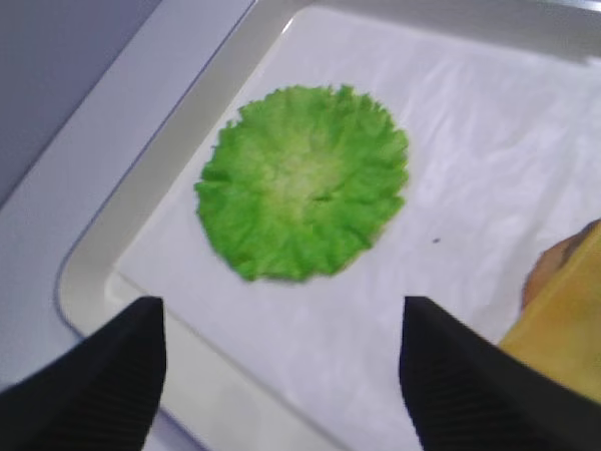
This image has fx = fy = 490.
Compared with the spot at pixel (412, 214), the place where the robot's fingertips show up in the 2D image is lower.
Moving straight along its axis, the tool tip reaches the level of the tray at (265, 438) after 6 centimeters.
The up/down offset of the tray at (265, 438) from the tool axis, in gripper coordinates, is 9 centimeters down.
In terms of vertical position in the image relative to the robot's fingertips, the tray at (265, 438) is further down.
